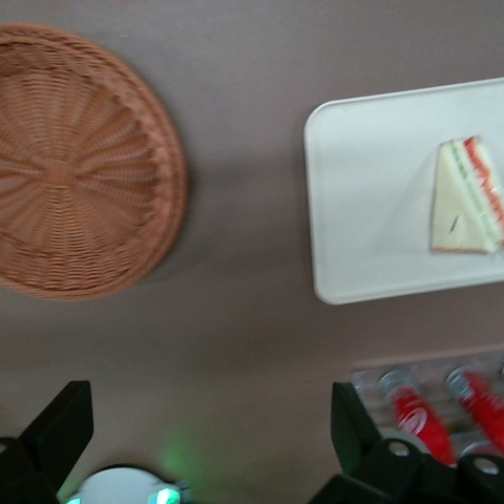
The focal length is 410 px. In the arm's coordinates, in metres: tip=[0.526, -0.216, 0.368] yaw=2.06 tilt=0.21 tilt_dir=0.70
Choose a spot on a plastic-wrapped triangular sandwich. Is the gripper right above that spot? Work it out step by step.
Plastic-wrapped triangular sandwich: pixel (471, 221)
Going straight down, the gripper lands at: (220, 191)
Gap right in the image ≈ 0.288 m
Gap up in the image ≈ -0.025 m
Image right, in the arm's axes = (cos(yaw), sin(yaw)) = (cos(2.06), sin(2.06)) = (-0.470, 0.883)
Image up, in the arm's axes = (-sin(yaw), cos(yaw)) = (-0.883, -0.470)
Move = gap right × image right + gap up × image up = 0.288 × (-0.470, 0.883) + (-0.025) × (-0.883, -0.470) = (-0.113, 0.266) m
New position = tip + move = (0.526, -0.216) + (-0.113, 0.266) = (0.413, 0.050) m
Length of the move = √((-0.113)² + 0.266²) = 0.289 m
Lined up (within 0.02 m)? 0.289 ≥ 0.02, so no
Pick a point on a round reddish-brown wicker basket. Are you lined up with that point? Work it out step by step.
Round reddish-brown wicker basket: pixel (47, 170)
Going straight down, the gripper lands at: (220, 191)
Gap right in the image ≈ -0.199 m
Gap up in the image ≈ 0.032 m
Image right, in the arm's axes = (cos(yaw), sin(yaw)) = (cos(2.06), sin(2.06)) = (-0.470, 0.883)
Image up, in the arm's axes = (-sin(yaw), cos(yaw)) = (-0.883, -0.470)
Move = gap right × image right + gap up × image up = -0.199 × (-0.470, 0.883) + 0.032 × (-0.883, -0.470) = (0.065, -0.191) m
New position = tip + move = (0.526, -0.216) + (0.065, -0.191) = (0.591, -0.407) m
Length of the move = √(0.065² + (-0.191)²) = 0.202 m
Lined up (within 0.02 m)? 0.202 ≥ 0.02, so no
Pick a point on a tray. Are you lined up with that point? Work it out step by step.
Tray: pixel (372, 146)
Going straight down, the gripper lands at: (220, 191)
Gap right in the image ≈ 0.185 m
Gap up in the image ≈ 0.052 m
Image right, in the arm's axes = (cos(yaw), sin(yaw)) = (cos(2.06), sin(2.06)) = (-0.470, 0.883)
Image up, in the arm's axes = (-sin(yaw), cos(yaw)) = (-0.883, -0.470)
Move = gap right × image right + gap up × image up = 0.185 × (-0.470, 0.883) + 0.052 × (-0.883, -0.470) = (-0.133, 0.139) m
New position = tip + move = (0.526, -0.216) + (-0.133, 0.139) = (0.393, -0.077) m
Length of the move = √((-0.133)² + 0.139²) = 0.192 m
Lined up (within 0.02 m)? 0.192 ≥ 0.02, so no
